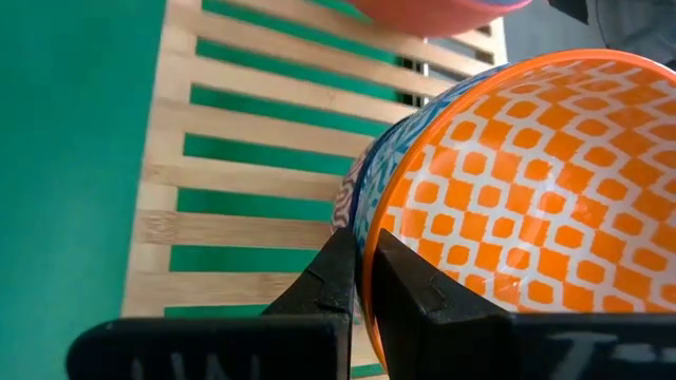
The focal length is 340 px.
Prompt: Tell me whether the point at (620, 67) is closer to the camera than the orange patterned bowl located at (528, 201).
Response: yep

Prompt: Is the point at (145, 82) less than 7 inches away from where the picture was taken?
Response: nope

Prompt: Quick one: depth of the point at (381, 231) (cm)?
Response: It's 10.4 centimetres away.

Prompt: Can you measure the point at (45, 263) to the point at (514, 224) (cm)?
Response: Roughly 32.8 centimetres.

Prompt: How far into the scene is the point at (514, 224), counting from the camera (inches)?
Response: Depth: 6.1 inches.

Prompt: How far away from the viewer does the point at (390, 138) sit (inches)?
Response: Close to 4.4 inches.

